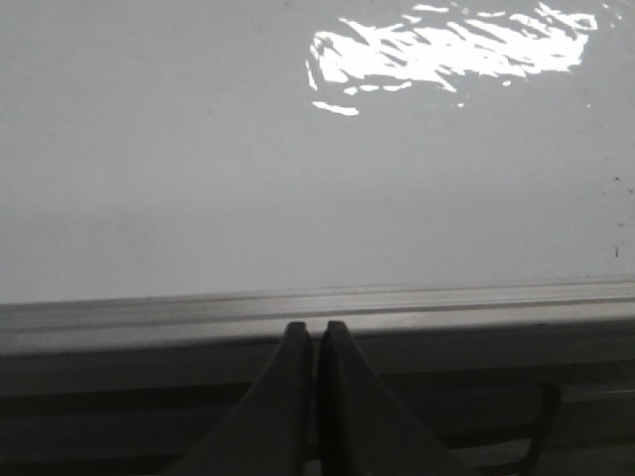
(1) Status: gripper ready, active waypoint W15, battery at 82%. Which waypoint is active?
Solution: The active waypoint is W15.
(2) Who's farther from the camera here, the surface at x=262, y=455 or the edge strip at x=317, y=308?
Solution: edge strip at x=317, y=308
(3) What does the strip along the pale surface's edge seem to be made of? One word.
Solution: Metal
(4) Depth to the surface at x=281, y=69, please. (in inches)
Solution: 8
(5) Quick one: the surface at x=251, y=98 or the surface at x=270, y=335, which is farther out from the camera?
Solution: surface at x=251, y=98
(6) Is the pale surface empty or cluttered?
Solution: The pale surface is empty.
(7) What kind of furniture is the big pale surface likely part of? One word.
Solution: Table
